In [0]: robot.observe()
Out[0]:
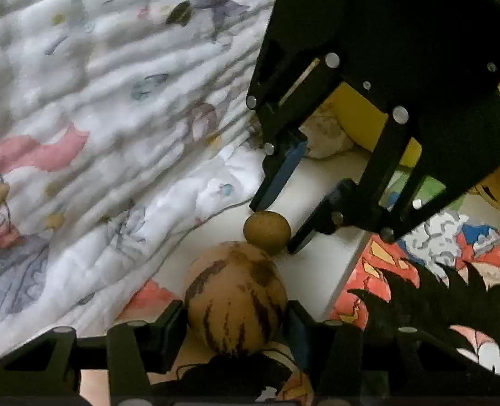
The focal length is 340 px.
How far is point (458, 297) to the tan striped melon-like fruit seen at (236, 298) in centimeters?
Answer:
13.6 centimetres
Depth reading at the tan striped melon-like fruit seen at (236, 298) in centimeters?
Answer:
13.2 centimetres
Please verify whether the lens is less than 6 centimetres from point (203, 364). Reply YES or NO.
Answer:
NO
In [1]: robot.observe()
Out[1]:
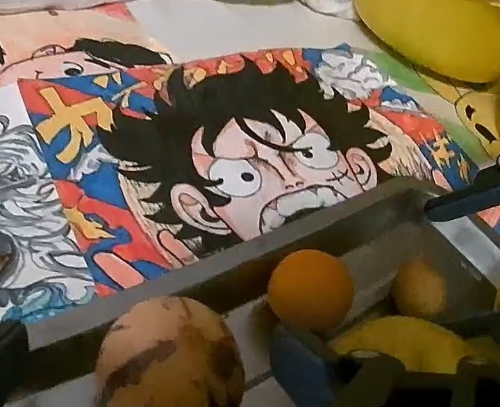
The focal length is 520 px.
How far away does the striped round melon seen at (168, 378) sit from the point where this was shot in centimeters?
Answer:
14.0 centimetres
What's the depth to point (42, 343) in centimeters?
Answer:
16.3 centimetres
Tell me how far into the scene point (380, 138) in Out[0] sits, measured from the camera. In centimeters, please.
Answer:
14.0 centimetres
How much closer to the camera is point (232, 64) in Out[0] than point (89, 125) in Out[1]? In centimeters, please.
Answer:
6.8 centimetres
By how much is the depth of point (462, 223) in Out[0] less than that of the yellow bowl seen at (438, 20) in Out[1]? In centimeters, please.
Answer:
16.8 centimetres
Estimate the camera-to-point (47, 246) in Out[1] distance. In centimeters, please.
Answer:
20.5 centimetres
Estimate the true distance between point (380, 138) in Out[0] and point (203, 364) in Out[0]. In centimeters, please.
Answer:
13.0 centimetres
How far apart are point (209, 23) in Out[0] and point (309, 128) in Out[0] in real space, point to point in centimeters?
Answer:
16.1 centimetres
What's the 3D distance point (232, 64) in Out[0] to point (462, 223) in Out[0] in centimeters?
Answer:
19.3 centimetres
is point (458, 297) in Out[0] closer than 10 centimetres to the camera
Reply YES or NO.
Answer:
NO
